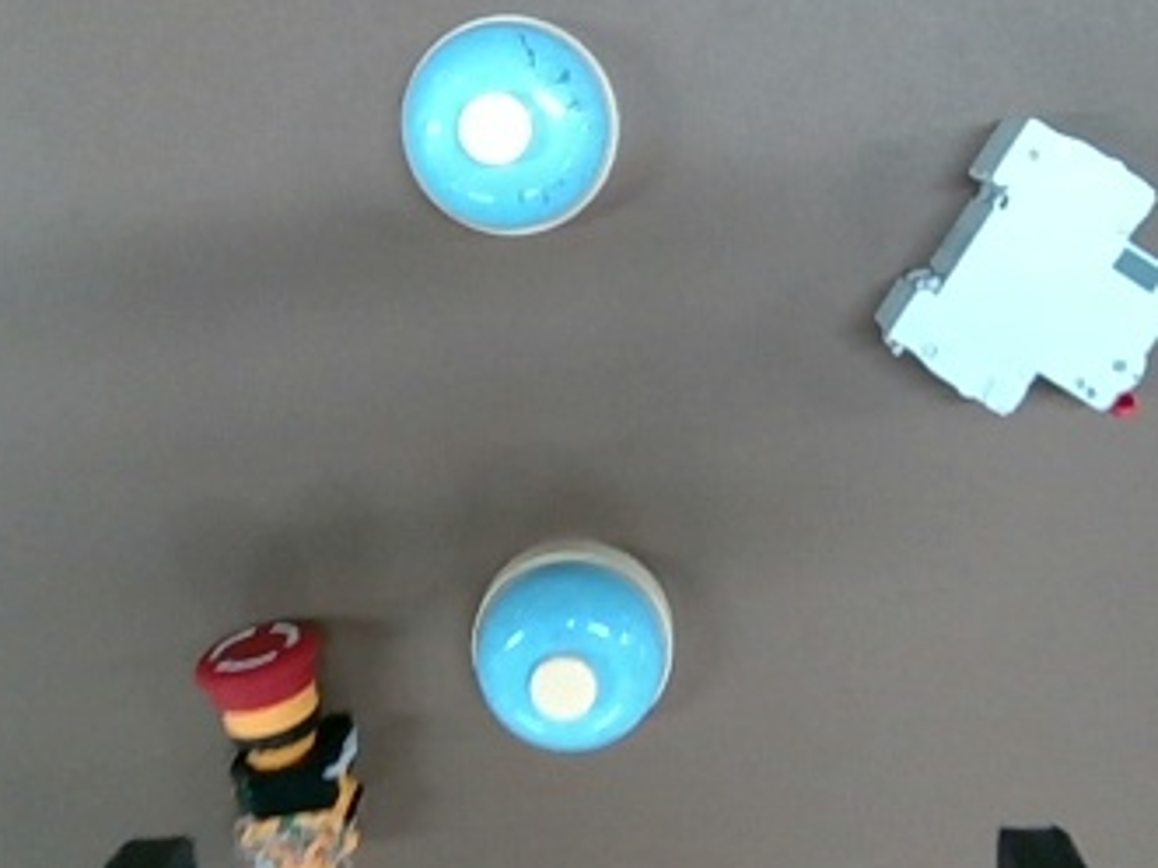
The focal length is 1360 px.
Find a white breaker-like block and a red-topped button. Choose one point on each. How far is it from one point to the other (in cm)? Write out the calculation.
White breaker-like block: at (1033, 288), depth ≈ 38.2 cm
Red-topped button: at (253, 670), depth ≈ 41.0 cm
Gap across the image ≈ 25.6 cm
Depth gap = 41.0 - 38.2 = 2.8 cm
Distance = √(gap across the image² + depth gap²) = √(25.6² + 2.8²) = 25.8 cm
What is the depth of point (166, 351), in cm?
42.2
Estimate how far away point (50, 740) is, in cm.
44.7
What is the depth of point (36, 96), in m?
0.41
